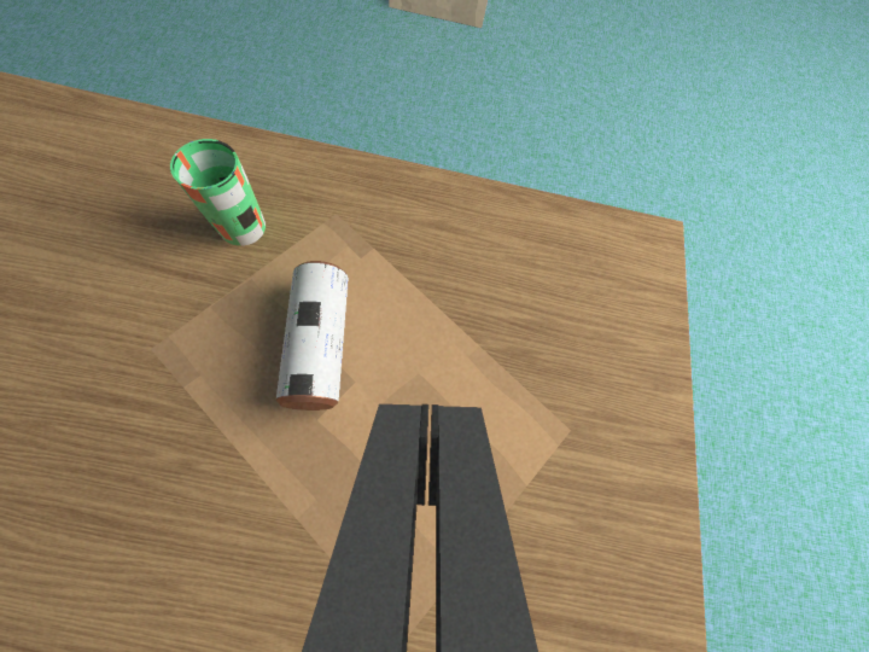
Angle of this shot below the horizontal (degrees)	68 degrees
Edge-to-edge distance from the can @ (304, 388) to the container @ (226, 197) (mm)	73 mm
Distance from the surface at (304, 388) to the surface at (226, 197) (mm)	188 mm
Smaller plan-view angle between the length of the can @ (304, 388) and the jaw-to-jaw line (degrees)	88 degrees
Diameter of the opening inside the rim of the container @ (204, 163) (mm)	52 mm
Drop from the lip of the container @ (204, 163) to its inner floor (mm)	89 mm
